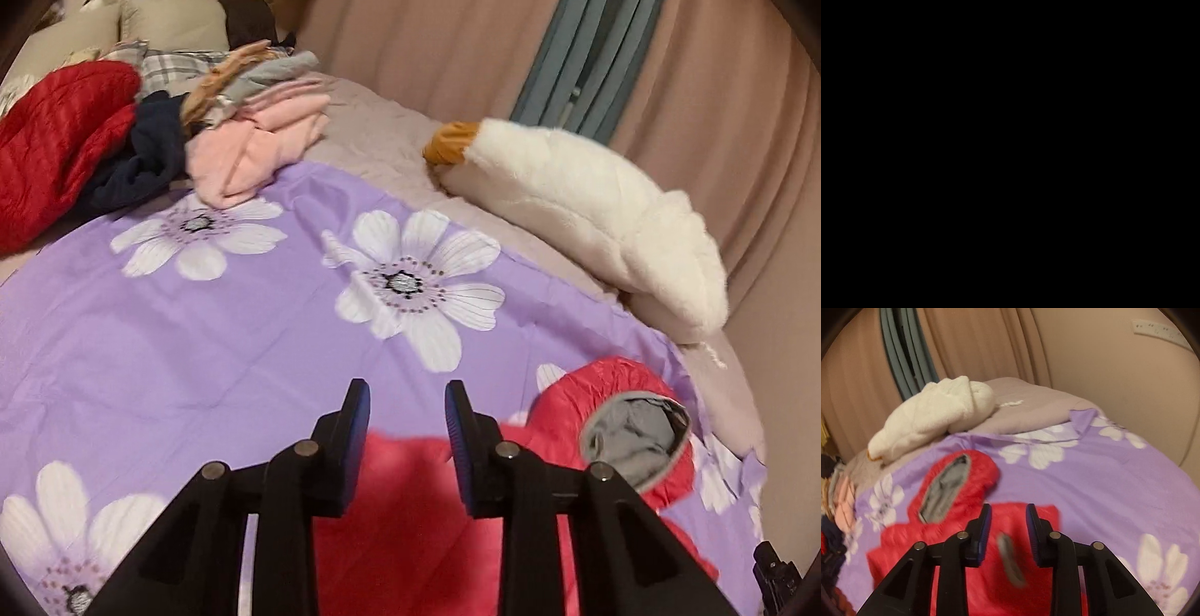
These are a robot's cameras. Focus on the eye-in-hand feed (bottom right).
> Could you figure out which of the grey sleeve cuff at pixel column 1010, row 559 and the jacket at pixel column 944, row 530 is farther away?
the jacket
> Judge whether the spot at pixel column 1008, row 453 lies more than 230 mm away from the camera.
yes
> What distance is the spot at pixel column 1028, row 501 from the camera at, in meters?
0.256 m
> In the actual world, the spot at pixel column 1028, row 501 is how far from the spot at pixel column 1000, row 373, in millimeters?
1078 mm
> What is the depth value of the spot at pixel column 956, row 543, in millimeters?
69 mm
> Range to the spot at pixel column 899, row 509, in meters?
0.328 m
